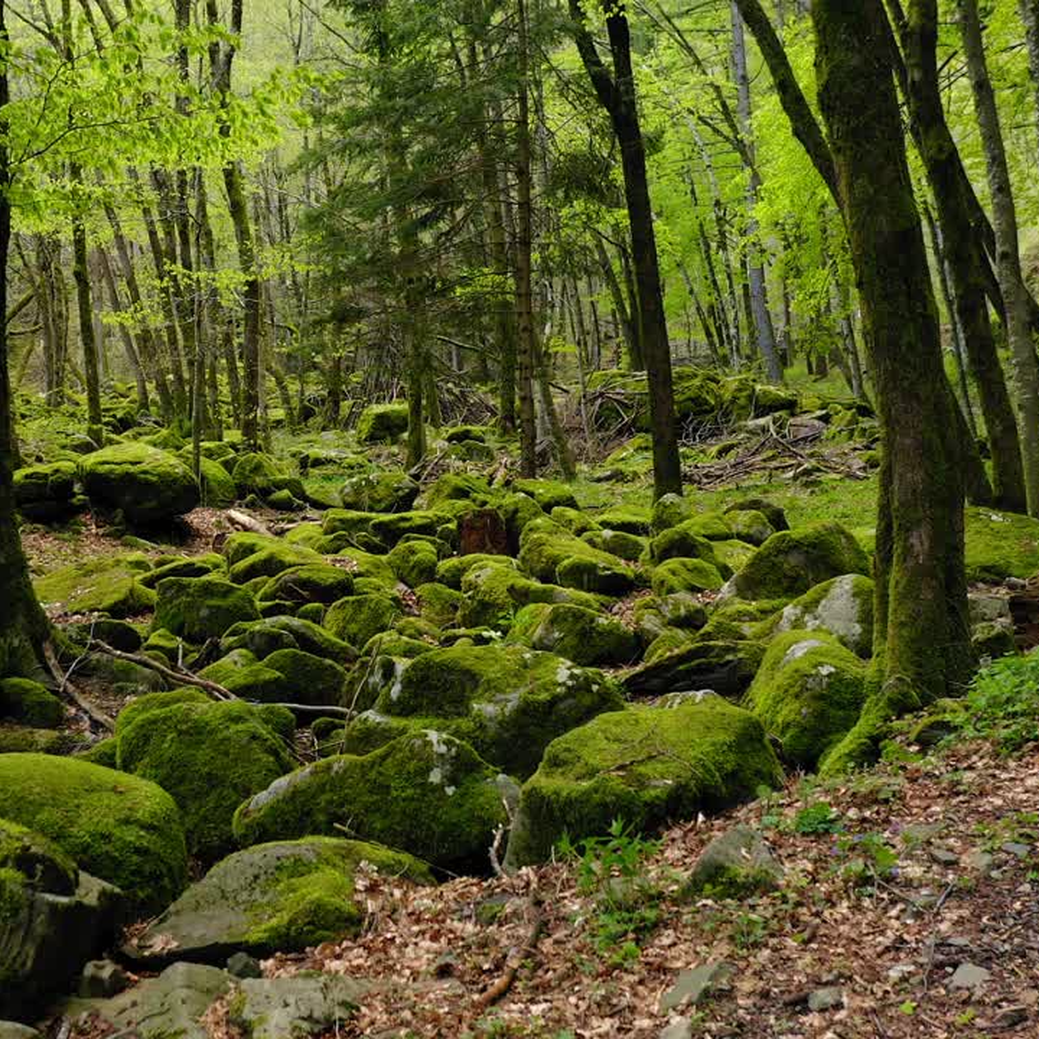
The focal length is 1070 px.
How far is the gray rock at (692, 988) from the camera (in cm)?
376.0
